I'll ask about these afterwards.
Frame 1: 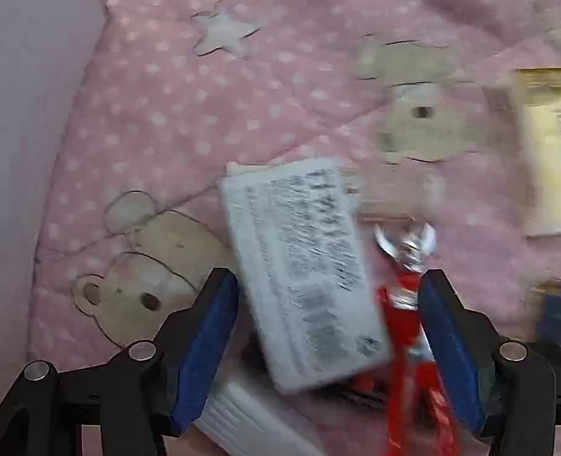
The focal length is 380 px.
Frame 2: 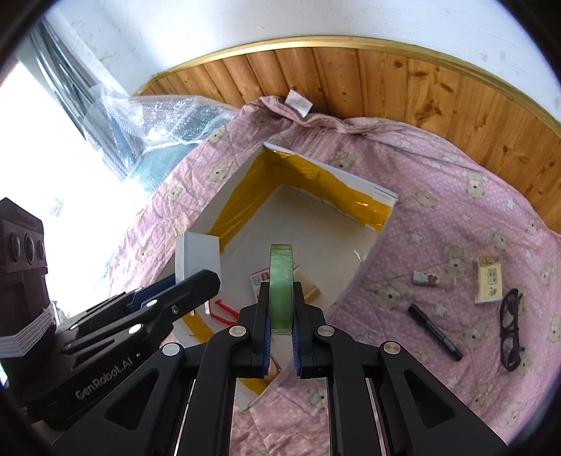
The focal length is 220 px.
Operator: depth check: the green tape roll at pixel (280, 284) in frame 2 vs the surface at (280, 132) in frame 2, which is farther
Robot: the surface at (280, 132) in frame 2
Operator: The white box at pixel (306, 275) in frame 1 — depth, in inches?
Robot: 4.5 in
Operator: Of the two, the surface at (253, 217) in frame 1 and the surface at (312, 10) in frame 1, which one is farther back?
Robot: the surface at (312, 10) in frame 1
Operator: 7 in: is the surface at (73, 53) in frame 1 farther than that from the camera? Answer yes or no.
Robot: no
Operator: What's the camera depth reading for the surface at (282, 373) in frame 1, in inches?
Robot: 4.4 in
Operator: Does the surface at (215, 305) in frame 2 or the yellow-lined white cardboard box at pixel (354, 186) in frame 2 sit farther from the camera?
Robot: the surface at (215, 305) in frame 2
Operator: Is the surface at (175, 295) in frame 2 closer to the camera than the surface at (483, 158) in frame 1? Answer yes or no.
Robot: yes
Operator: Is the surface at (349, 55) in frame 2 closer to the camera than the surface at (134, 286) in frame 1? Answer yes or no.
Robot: no
